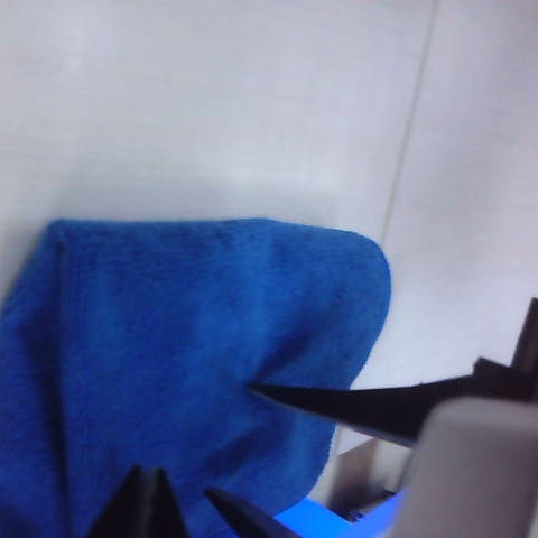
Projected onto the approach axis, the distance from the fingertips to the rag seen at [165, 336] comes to 3 in.
